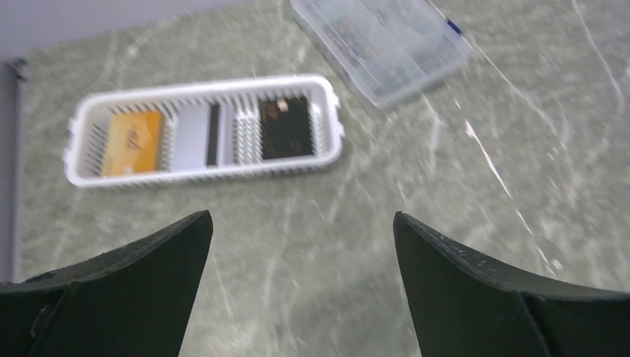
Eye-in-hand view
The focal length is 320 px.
> If the camera were pointing due north, would the black card near (285, 118) be east or west of the yellow-gold card near (134, 141)?
East
> If a grasp were aimed at the exact centre of this view, on which side of the yellow-gold card near (134, 141) would the gripper close, right or left?
Right
